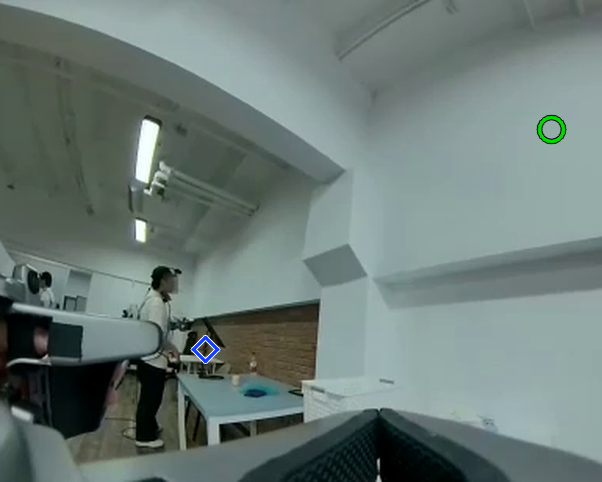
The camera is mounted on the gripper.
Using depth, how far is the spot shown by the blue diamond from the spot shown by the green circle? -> 2709 millimetres
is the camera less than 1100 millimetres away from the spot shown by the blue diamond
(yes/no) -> no
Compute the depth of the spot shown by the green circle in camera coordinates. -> 625 millimetres
